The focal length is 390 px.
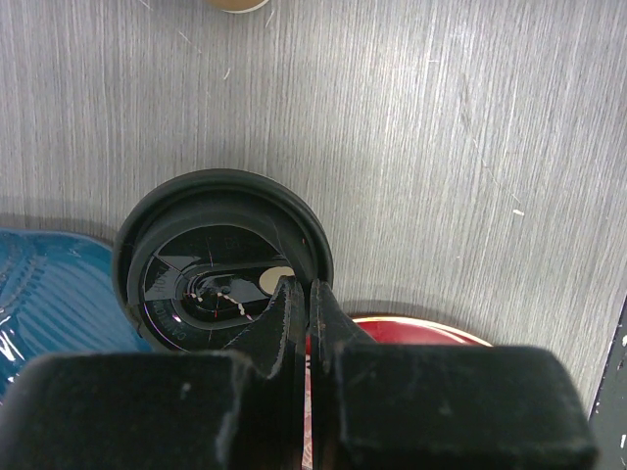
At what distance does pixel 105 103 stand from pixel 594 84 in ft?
1.13

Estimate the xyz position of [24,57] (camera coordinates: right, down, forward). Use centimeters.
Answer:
(-20.6, -12.8, 27.0)

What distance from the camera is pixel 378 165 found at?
0.28 meters

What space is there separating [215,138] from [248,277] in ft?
0.51

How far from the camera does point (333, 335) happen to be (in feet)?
0.29

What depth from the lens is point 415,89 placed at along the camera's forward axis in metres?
0.27

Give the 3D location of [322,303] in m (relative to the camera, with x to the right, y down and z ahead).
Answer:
(0.002, 0.019, 0.111)

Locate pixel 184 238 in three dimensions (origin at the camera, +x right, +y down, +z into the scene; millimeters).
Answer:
(-51, 1, 152)

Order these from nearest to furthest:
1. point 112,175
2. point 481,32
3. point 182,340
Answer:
point 182,340 < point 481,32 < point 112,175

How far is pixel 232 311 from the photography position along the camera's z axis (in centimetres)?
16.4

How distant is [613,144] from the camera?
271 mm

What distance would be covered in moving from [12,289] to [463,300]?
0.34m

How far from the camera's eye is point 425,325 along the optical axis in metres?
0.28

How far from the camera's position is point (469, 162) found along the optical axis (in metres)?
0.28

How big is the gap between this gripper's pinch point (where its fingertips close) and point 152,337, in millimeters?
70

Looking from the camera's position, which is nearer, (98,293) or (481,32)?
(481,32)

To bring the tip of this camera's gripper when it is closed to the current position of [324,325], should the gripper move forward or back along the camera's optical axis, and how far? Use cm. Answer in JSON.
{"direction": "back", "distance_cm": 5.5}

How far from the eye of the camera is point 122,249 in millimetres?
156

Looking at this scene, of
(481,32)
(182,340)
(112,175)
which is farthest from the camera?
(112,175)

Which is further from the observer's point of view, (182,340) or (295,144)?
(295,144)

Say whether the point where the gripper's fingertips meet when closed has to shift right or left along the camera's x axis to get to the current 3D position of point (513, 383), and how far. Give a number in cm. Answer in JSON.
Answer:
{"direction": "right", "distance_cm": 2.0}

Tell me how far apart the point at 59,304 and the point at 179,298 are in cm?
19.2

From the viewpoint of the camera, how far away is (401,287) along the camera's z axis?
0.30 metres

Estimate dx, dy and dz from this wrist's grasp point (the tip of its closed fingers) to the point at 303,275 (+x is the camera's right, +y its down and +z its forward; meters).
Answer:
(-0.001, -0.003, 0.001)

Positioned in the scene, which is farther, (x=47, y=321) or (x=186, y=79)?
(x=47, y=321)

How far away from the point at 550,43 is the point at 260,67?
199 mm

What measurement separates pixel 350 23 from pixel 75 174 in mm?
228
